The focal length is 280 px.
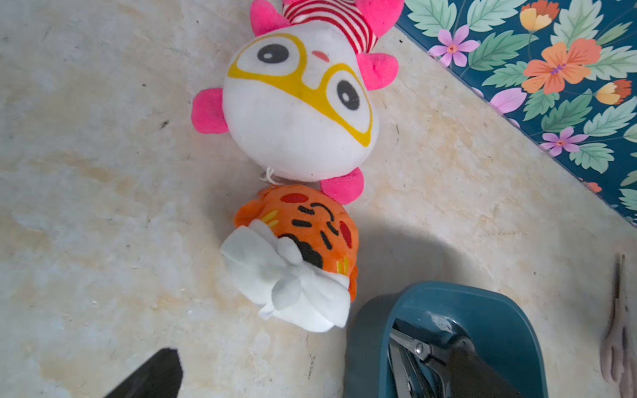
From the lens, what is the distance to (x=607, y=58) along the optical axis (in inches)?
13.68

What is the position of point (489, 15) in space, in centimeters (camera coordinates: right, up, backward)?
(21.4, 21.4, -35.4)

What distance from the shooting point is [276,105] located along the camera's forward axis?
0.605 ft

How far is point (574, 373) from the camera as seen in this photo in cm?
34.8

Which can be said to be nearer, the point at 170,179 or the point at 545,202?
the point at 170,179

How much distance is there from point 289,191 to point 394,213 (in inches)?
5.23

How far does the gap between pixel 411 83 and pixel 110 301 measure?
0.363m

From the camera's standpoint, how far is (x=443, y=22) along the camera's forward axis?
37.7 cm

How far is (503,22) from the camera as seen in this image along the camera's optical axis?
35.4 centimetres

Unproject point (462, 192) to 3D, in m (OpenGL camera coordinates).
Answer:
(0.176, 0.007, -0.346)

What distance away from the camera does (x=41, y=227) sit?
0.177 m

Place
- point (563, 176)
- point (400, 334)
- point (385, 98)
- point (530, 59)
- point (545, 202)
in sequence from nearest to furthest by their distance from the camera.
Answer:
point (400, 334) < point (385, 98) < point (530, 59) < point (545, 202) < point (563, 176)

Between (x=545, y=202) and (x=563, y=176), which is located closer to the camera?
(x=545, y=202)

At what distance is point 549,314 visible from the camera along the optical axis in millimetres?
356

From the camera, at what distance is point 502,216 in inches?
14.44

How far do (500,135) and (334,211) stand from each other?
33.4cm

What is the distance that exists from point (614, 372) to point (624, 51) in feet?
1.264

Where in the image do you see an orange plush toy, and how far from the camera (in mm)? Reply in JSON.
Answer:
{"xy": [303, 224], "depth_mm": 188}
